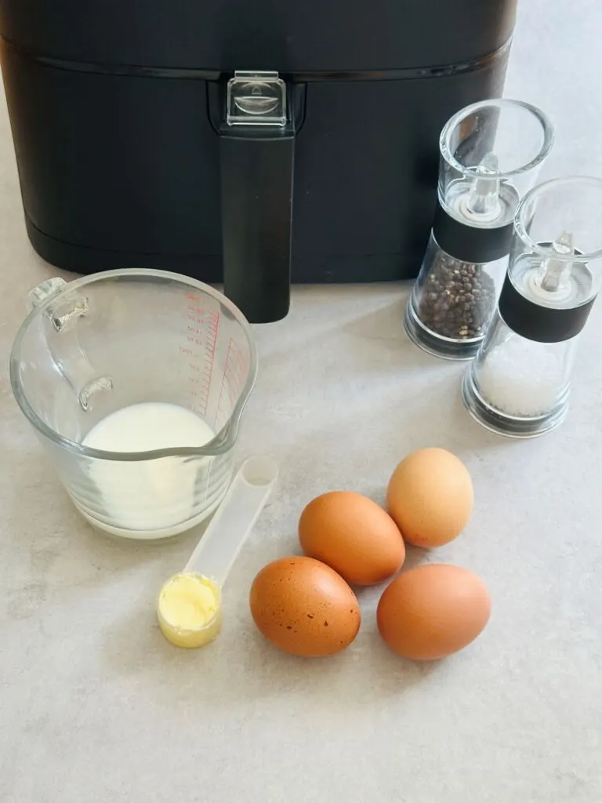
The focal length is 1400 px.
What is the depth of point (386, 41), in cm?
70.7
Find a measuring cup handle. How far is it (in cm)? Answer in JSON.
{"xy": [67, 337], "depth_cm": 73.8}
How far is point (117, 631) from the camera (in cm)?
69.0
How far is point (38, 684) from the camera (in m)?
0.673
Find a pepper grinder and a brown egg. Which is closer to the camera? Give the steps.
Pepper grinder: pixel (473, 223), depth ~ 75.2 cm
Brown egg: pixel (304, 607), depth ~ 65.6 cm
Compare the depths: 65.6 < 75.2
Answer: brown egg
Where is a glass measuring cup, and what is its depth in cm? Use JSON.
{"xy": [124, 372], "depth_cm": 76.5}
